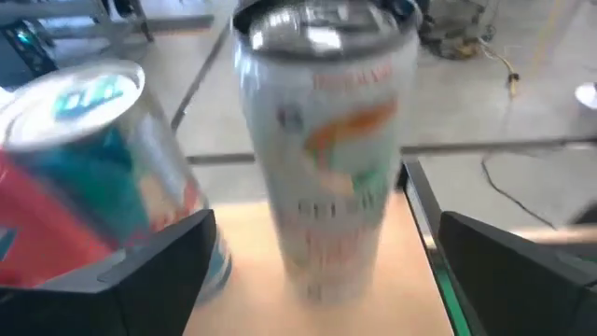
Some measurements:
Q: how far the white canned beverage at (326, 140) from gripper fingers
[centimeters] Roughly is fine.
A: 4 centimeters
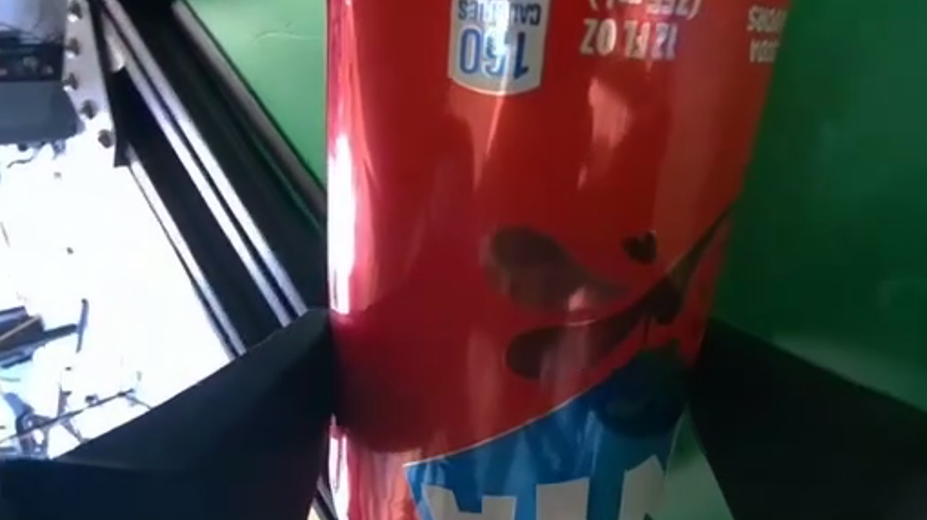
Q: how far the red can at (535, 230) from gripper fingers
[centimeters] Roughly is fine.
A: 5 centimeters
